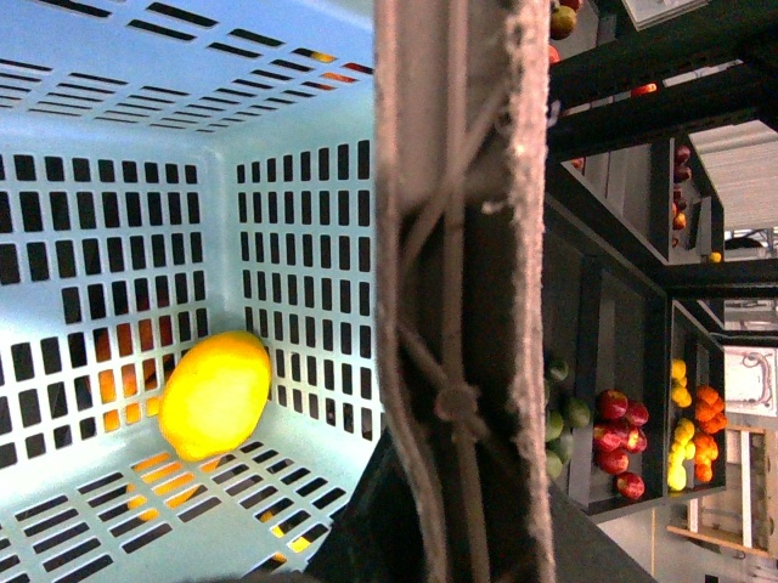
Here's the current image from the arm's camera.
- Work out how long the lemon is. Give it in mm.
- My estimate is 88 mm.
- In three-dimensional space, how far apart are the turquoise basket at x=110, y=145 and the lemon at x=216, y=395 in mm?
- Approximately 159 mm.
- Wider than 100 mm? I mean the lemon.
- No
- What distance separates the lemon from the camera in mm?
- It's about 294 mm away.
